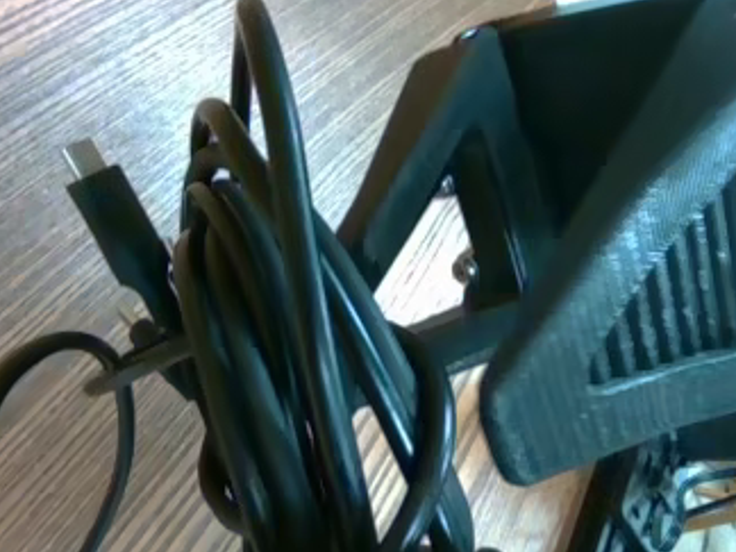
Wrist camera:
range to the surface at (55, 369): 23 cm
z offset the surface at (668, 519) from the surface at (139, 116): 15 cm
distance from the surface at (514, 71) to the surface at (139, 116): 16 cm
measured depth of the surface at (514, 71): 14 cm
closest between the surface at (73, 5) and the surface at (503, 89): the surface at (503, 89)
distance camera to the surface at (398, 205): 13 cm
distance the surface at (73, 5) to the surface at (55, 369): 12 cm
